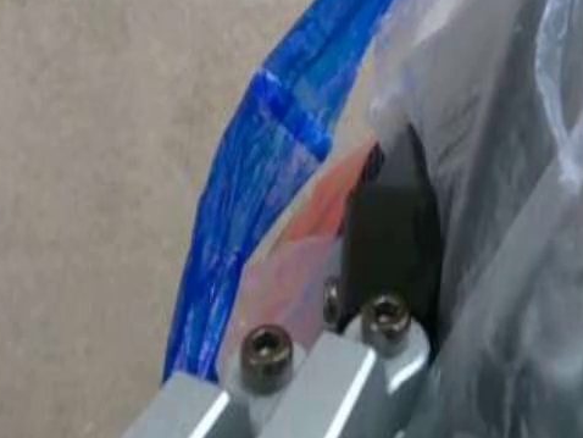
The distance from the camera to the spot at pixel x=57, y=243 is 46.2 cm.
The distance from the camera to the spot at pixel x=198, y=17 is 51.3 cm.
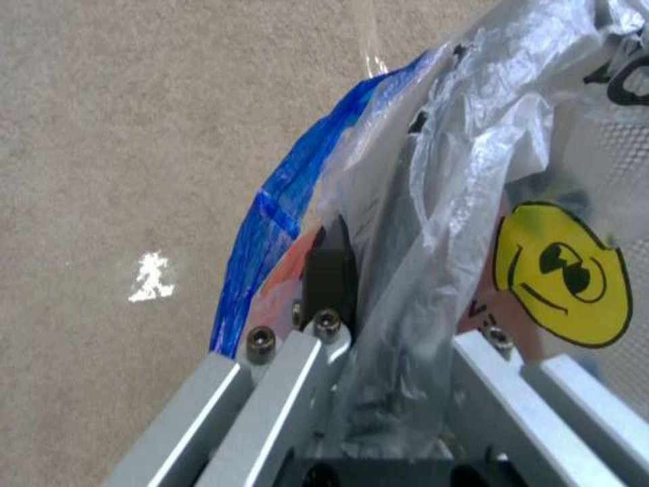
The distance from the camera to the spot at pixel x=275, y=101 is 46.0 cm.
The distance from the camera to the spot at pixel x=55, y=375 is 32.9 cm.
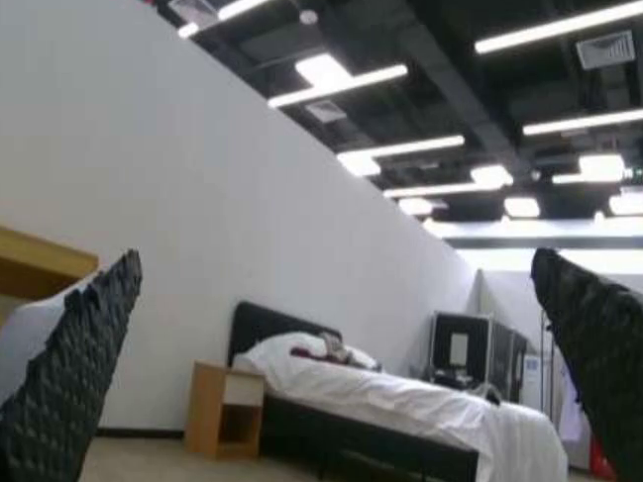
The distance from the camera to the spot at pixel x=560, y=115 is 668.9 cm.
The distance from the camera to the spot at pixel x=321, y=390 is 305.3 cm.
